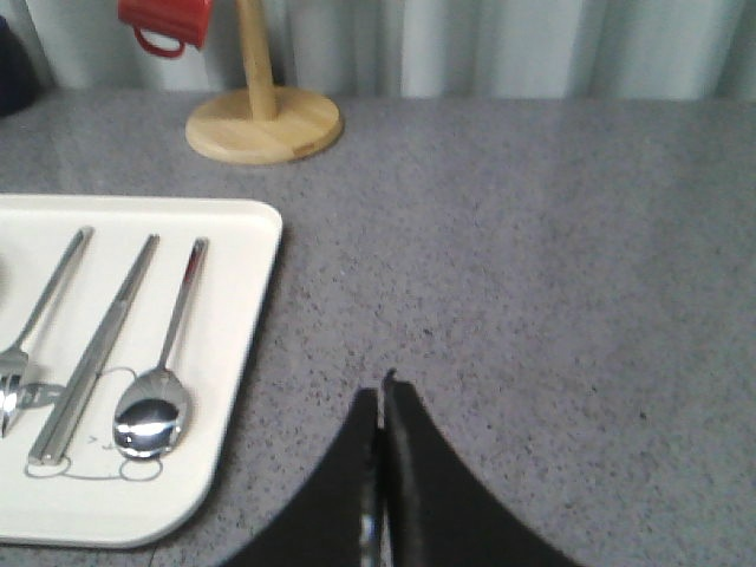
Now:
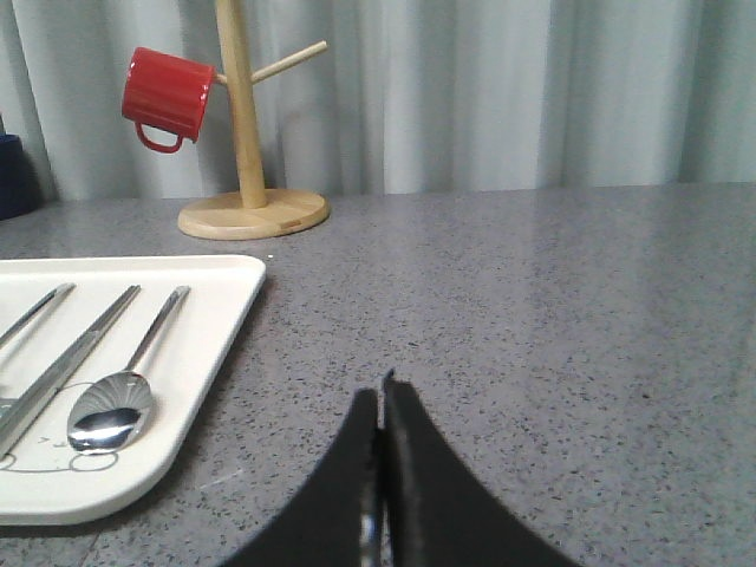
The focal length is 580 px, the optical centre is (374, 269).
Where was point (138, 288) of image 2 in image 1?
[157, 239]
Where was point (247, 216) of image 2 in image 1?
[258, 134]
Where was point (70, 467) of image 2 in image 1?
[120, 474]
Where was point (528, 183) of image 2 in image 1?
[556, 87]
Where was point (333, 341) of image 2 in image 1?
[352, 324]
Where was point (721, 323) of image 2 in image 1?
[727, 320]
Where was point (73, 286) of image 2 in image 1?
[92, 231]
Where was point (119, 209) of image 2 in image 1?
[121, 106]
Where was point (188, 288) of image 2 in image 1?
[207, 242]
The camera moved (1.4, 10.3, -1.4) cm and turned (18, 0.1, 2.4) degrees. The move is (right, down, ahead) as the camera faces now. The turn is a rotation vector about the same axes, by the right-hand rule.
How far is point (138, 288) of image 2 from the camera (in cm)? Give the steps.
Same point in image 1: (157, 239)
Lens distortion: small
With the camera's turn undone = (157, 239) rotated by (-18, -0.1, -2.4) degrees = (151, 435)
Shift in y = 435 - 288 = 147 px
Pixels from centre = 435 - 269 = 166 px
Depth = (focal length * move down - pixels from centre * move ahead) / shift = (580 * 10.3 - 166 * (-1.4)) / 147 = (5974 - (-232.4)) / 147 = 6206.4 / 147 = 42.2 cm
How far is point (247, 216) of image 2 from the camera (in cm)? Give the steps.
Same point in image 1: (258, 134)
Lens distortion: small
With the camera's turn undone = (258, 134) rotated by (-18, -0.1, -2.4) degrees = (258, 324)
Shift in y = 324 - 216 = 108 px
Pixels from centre = 324 - 269 = 55 px
Depth = (focal length * move down - pixels from centre * move ahead) / shift = (580 * 10.3 - 55 * (-1.4)) / 108 = (5974 - (-77)) / 108 = 6051 / 108 = 56.0 cm
